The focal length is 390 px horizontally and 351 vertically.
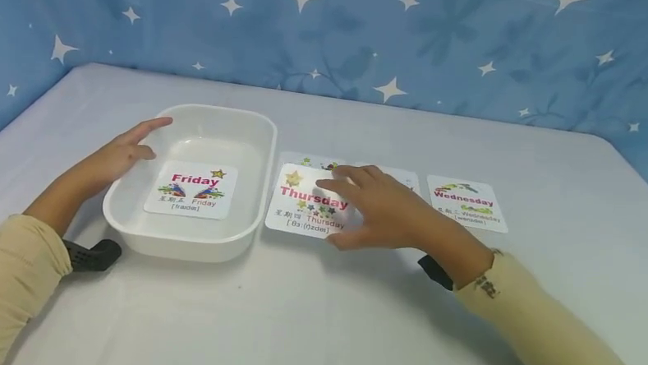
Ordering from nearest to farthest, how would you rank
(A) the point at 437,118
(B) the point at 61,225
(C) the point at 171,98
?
(B) the point at 61,225, (C) the point at 171,98, (A) the point at 437,118

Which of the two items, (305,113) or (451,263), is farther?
(305,113)

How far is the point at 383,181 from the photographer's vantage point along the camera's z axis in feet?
1.404

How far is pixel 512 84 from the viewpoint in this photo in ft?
2.264

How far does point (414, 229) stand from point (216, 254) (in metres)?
0.211

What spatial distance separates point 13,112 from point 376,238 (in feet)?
1.765

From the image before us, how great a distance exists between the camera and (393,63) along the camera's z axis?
2.178 feet

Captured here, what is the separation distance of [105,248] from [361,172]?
0.284m

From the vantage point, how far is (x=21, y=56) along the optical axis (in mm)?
503

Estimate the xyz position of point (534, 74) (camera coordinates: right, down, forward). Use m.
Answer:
(0.357, -0.205, 0.672)

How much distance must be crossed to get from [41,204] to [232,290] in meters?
0.209

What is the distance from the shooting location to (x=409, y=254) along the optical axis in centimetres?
48.2

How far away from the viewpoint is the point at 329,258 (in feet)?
1.511

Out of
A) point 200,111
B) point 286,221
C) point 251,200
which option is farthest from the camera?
point 200,111

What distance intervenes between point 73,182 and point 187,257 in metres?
0.145

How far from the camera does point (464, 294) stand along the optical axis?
375 millimetres

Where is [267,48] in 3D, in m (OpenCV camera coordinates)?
(-0.097, -0.256, 0.637)

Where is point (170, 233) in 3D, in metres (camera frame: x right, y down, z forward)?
(-0.171, 0.062, 0.423)

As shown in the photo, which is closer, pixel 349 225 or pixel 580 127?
pixel 349 225

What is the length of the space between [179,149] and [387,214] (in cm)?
30.4

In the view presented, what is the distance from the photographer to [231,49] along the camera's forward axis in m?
0.639

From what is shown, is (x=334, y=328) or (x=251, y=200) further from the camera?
(x=251, y=200)

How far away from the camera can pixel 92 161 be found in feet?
1.274
